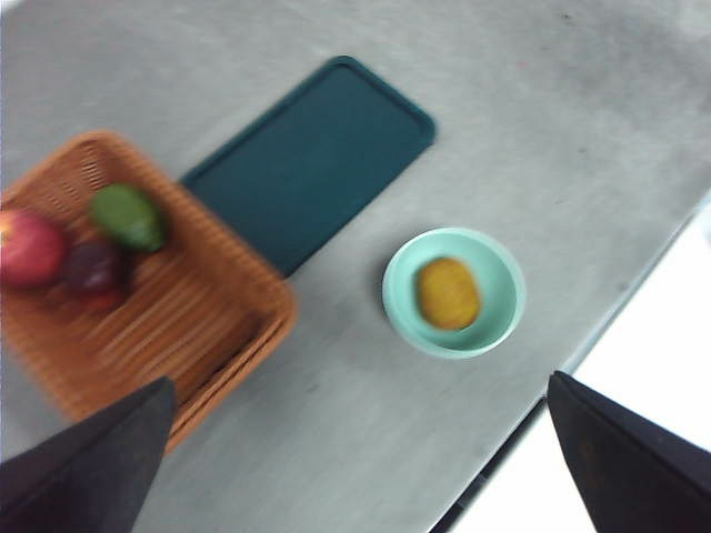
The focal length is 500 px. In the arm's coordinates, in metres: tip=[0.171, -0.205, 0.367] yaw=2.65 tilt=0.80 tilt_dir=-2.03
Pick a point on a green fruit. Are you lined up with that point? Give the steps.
Green fruit: at (122, 210)
Spot straight below the gripper: (379, 472)
Offset right in the picture ≈ -0.233 m
Offset up in the picture ≈ 0.220 m
Picture right, in the arm's axes = (cos(yaw), sin(yaw)) = (cos(2.65), sin(2.65)) = (-0.882, 0.472)
Picture up, in the arm's axes = (-sin(yaw), cos(yaw)) = (-0.472, -0.882)
Move = offset right × picture right + offset up × picture up = -0.233 × (-0.882, 0.472) + 0.220 × (-0.472, -0.882) = (0.102, -0.304) m
Goal = tip + move = (0.171, -0.205) + (0.102, -0.304) = (0.273, -0.509) m
Distance to move = √(0.102² + (-0.304)²) = 0.321 m
Lined up (within 0.02 m)? 0.321 ≥ 0.02, so no
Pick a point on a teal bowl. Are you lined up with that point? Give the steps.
Teal bowl: at (494, 269)
Spot straight below the gripper: (379, 472)
Offset right in the picture ≈ 0.111 m
Offset up in the picture ≈ 0.175 m
Picture right, in the arm's axes = (cos(yaw), sin(yaw)) = (cos(2.65), sin(2.65)) = (-0.882, 0.472)
Picture up, in the arm's axes = (-sin(yaw), cos(yaw)) = (-0.472, -0.882)
Move = offset right × picture right + offset up × picture up = 0.111 × (-0.882, 0.472) + 0.175 × (-0.472, -0.882) = (-0.181, -0.102) m
Goal = tip + move = (0.171, -0.205) + (-0.181, -0.102) = (-0.010, -0.307) m
Distance to move = √((-0.181)² + (-0.102)²) = 0.208 m
Lined up (within 0.02 m)? 0.208 ≥ 0.02, so no
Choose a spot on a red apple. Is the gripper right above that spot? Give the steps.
Red apple: at (33, 243)
Spot straight below the gripper: (379, 472)
Offset right in the picture ≈ -0.301 m
Offset up in the picture ≈ 0.184 m
Picture right, in the arm's axes = (cos(yaw), sin(yaw)) = (cos(2.65), sin(2.65)) = (-0.882, 0.472)
Picture up, in the arm's axes = (-sin(yaw), cos(yaw)) = (-0.472, -0.882)
Move = offset right × picture right + offset up × picture up = -0.301 × (-0.882, 0.472) + 0.184 × (-0.472, -0.882) = (0.179, -0.304) m
Goal = tip + move = (0.171, -0.205) + (0.179, -0.304) = (0.350, -0.509) m
Distance to move = √(0.179² + (-0.304)²) = 0.353 m
Lined up (within 0.02 m)? 0.353 ≥ 0.02, so no
